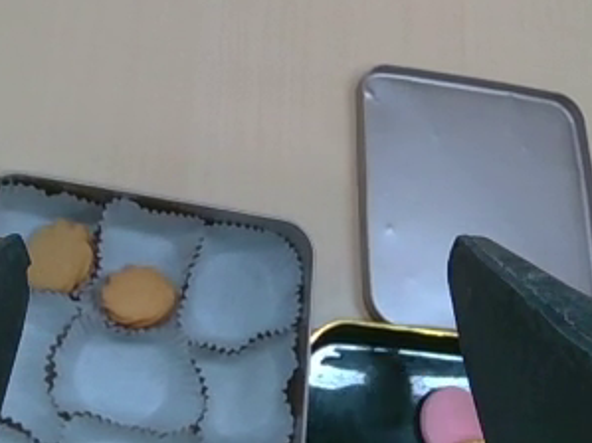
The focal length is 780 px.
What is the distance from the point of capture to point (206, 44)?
50.5 centimetres

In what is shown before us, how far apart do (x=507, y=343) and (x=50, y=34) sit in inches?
16.47

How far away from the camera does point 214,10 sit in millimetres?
513

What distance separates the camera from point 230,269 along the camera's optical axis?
1.472ft

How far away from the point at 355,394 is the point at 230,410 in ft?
0.27

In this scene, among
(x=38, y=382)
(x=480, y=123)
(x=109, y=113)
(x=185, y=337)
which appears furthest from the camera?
(x=480, y=123)

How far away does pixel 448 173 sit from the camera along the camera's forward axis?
53.9cm

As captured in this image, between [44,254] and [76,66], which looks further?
[76,66]

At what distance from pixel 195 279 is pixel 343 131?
6.00 inches

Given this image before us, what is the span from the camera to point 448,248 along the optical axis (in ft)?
1.72

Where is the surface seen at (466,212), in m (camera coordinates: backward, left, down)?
(-0.535, -0.116, -0.007)

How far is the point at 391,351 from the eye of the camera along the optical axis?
488mm

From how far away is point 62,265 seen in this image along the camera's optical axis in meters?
0.42

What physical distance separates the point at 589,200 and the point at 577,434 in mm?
514

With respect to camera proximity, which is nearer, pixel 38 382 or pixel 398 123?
pixel 38 382

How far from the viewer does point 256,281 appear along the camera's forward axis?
451 mm

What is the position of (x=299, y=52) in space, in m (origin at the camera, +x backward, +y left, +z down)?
(-0.527, -0.002, -0.117)

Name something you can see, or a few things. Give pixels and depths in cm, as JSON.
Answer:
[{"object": "grey tin lid", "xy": [478, 184], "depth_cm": 54.5}]
